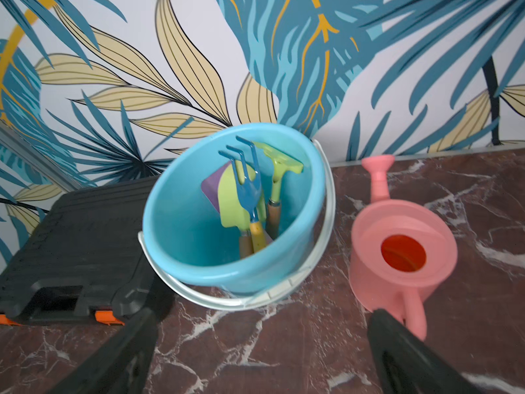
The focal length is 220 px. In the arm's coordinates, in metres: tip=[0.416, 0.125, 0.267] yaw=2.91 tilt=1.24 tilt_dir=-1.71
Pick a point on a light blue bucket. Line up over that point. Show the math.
Light blue bucket: pixel (183, 219)
Spot straight below the gripper: (314, 386)
Gap right in the picture ≈ -0.144 m
Gap up in the picture ≈ 0.161 m
Picture right, in the arm's axes = (cos(yaw), sin(yaw)) = (cos(2.91), sin(2.91)) = (-0.973, 0.230)
Picture up, in the arm's axes = (-sin(yaw), cos(yaw)) = (-0.230, -0.973)
Move = gap right * picture right + gap up * picture up = -0.144 * (-0.973, 0.230) + 0.161 * (-0.230, -0.973) = (0.103, -0.190) m
Goal = tip + move = (0.416, 0.125) + (0.103, -0.190) = (0.519, -0.065) m
Length of the move = sqrt(0.103^2 + (-0.190)^2) = 0.216 m
Lined up already (within 0.02 m)? 0.216 >= 0.02, so no
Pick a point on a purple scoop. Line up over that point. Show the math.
Purple scoop: pixel (213, 186)
Spot straight below the gripper: (314, 386)
Gap right in the picture ≈ -0.112 m
Gap up in the picture ≈ 0.220 m
Picture right, in the arm's axes = (cos(yaw), sin(yaw)) = (cos(2.91), sin(2.91)) = (-0.973, 0.230)
Picture up, in the arm's axes = (-sin(yaw), cos(yaw)) = (-0.230, -0.973)
Move = gap right * picture right + gap up * picture up = -0.112 * (-0.973, 0.230) + 0.220 * (-0.230, -0.973) = (0.058, -0.240) m
Goal = tip + move = (0.416, 0.125) + (0.058, -0.240) = (0.474, -0.115) m
Length of the move = sqrt(0.058^2 + (-0.240)^2) = 0.247 m
Lined up already (within 0.02 m)? 0.247 >= 0.02, so no
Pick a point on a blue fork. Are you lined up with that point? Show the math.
Blue fork: pixel (247, 191)
Spot straight below the gripper: (314, 386)
Gap right in the picture ≈ -0.053 m
Gap up in the picture ≈ 0.195 m
Picture right, in the arm's axes = (cos(yaw), sin(yaw)) = (cos(2.91), sin(2.91)) = (-0.973, 0.230)
Picture up, in the arm's axes = (-sin(yaw), cos(yaw)) = (-0.230, -0.973)
Move = gap right * picture right + gap up * picture up = -0.053 * (-0.973, 0.230) + 0.195 * (-0.230, -0.973) = (0.007, -0.202) m
Goal = tip + move = (0.416, 0.125) + (0.007, -0.202) = (0.423, -0.077) m
Length of the move = sqrt(0.007^2 + (-0.202)^2) = 0.202 m
Lined up (within 0.02 m)? 0.202 >= 0.02, so no
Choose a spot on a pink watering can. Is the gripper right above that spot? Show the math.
Pink watering can: pixel (370, 273)
Spot straight below the gripper: (314, 386)
Gap right in the picture ≈ 0.080 m
Gap up in the picture ≈ 0.074 m
Picture right, in the arm's axes = (cos(yaw), sin(yaw)) = (cos(2.91), sin(2.91)) = (-0.973, 0.230)
Picture up, in the arm's axes = (-sin(yaw), cos(yaw)) = (-0.230, -0.973)
Move = gap right * picture right + gap up * picture up = 0.080 * (-0.973, 0.230) + 0.074 * (-0.230, -0.973) = (-0.095, -0.054) m
Goal = tip + move = (0.416, 0.125) + (-0.095, -0.054) = (0.321, 0.071) m
Length of the move = sqrt((-0.095)^2 + (-0.054)^2) = 0.109 m
Lined up (within 0.02 m)? 0.109 >= 0.02, so no
